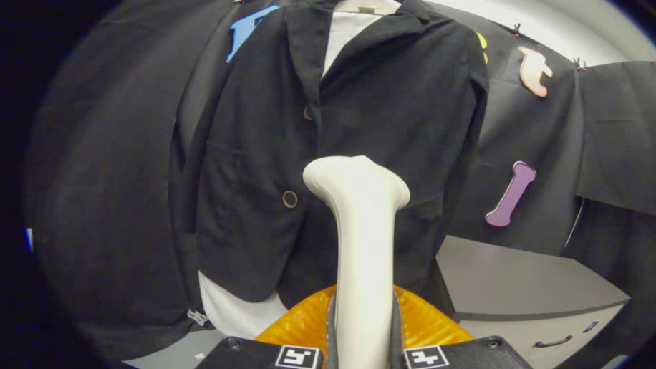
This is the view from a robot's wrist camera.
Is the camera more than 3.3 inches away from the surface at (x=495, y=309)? yes
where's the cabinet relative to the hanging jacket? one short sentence The cabinet is to the right of the jacket, lower down.
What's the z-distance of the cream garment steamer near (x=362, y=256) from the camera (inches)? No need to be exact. 5 inches
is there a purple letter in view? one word Yes
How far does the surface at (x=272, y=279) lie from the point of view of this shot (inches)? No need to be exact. 11 inches
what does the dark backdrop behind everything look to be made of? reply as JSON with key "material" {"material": "fabric"}
